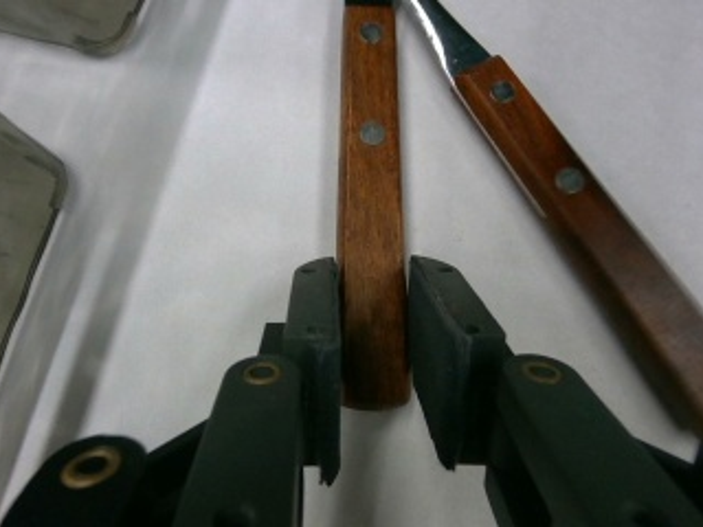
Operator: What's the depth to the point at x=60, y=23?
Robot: It's roughly 4.9 in from the lens.
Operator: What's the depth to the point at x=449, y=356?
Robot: It's roughly 2.9 in from the lens.
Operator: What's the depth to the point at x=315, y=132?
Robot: It's roughly 4.9 in from the lens.
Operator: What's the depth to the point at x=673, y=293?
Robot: It's roughly 4.1 in from the lens.
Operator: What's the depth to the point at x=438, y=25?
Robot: It's roughly 4.9 in from the lens.
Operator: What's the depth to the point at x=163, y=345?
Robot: It's roughly 4.5 in from the lens.
